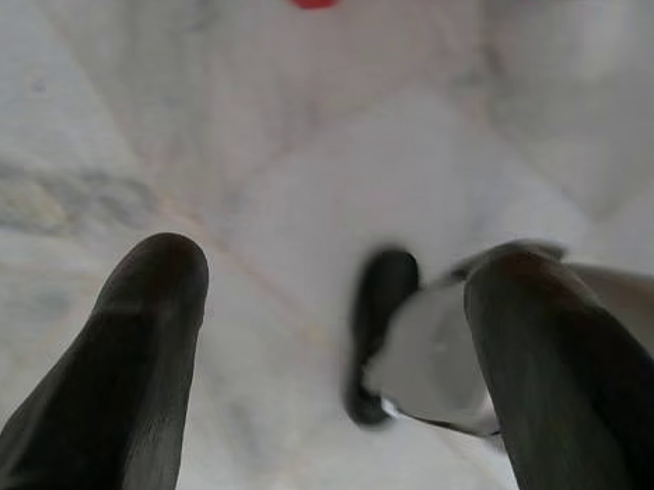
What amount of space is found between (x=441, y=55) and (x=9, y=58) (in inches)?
19.23

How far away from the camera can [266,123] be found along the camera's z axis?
2.088 feet

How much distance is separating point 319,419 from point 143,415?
0.61m

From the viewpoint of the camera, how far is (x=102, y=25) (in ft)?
2.07

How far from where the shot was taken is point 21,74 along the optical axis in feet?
2.07

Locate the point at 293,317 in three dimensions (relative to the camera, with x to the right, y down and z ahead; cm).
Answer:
(-3.9, 8.2, 64.3)

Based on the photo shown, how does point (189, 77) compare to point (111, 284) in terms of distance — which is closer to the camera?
point (111, 284)

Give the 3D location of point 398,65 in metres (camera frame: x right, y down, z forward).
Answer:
(0.078, -0.199, 0.636)

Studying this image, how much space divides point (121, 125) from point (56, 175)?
9.5cm

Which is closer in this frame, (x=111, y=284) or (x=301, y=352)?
(x=111, y=284)

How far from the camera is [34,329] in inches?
25.28

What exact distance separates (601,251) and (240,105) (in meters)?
0.43

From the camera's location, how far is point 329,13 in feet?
2.08

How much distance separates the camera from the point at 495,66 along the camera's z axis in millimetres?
640

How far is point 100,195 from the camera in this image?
2.092 feet

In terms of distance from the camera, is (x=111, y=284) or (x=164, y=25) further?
(x=164, y=25)

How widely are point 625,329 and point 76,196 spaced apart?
652 millimetres

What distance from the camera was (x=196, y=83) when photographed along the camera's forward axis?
0.63 metres

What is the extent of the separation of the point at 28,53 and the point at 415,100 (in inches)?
17.32

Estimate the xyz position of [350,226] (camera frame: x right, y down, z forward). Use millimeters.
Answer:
(26, -21, 641)

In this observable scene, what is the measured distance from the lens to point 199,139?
2.087ft
